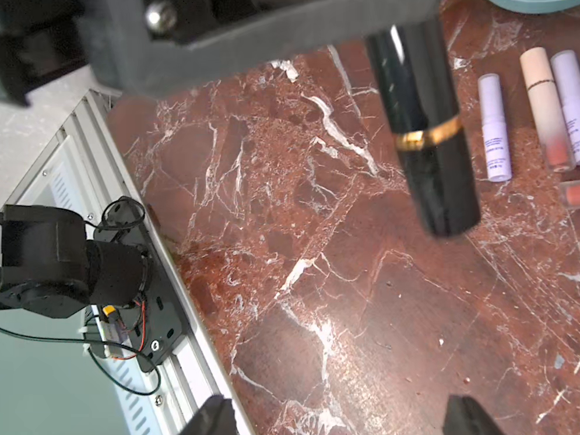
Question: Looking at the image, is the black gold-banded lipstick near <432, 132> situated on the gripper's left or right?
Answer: right

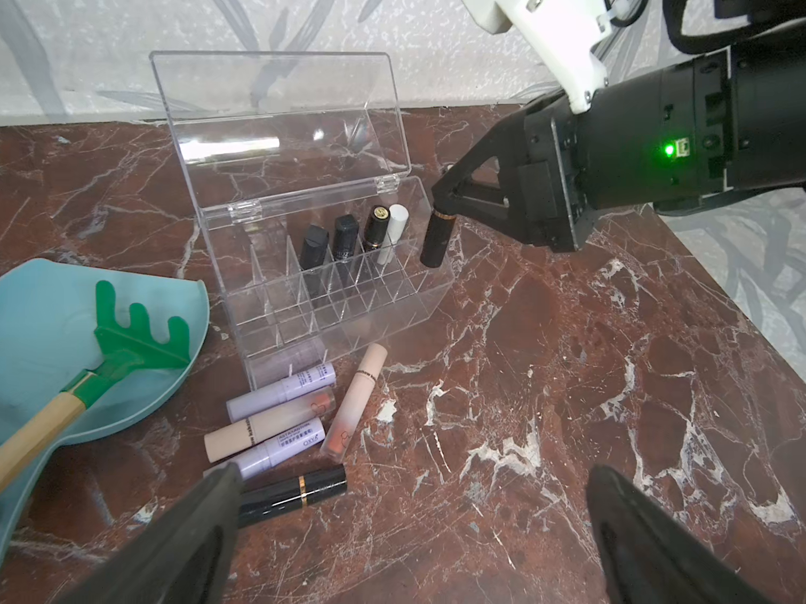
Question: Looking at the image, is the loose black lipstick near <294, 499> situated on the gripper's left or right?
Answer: left

